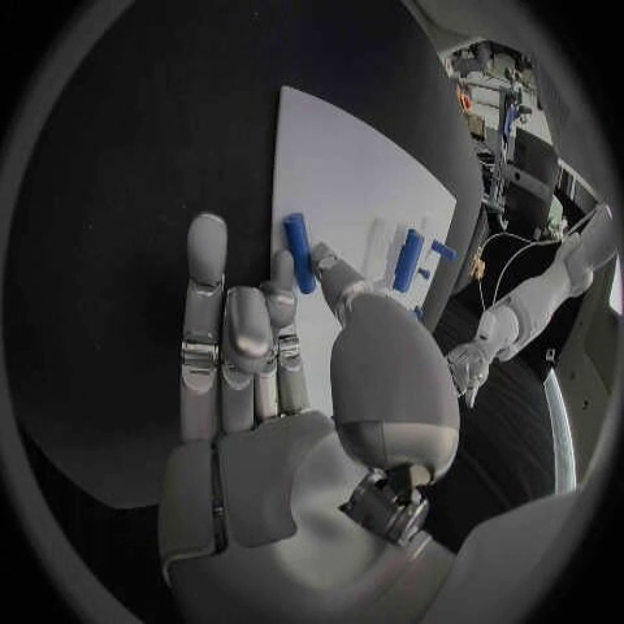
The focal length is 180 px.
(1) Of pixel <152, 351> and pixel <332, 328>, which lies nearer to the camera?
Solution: pixel <152, 351>
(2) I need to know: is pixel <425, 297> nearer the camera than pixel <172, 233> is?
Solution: no
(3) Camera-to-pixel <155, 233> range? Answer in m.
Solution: 0.077m
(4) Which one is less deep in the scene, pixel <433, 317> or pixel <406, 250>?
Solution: pixel <406, 250>
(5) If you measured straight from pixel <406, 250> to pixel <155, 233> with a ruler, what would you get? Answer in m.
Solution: 0.227m
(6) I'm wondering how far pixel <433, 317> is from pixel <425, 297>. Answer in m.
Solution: 0.257m
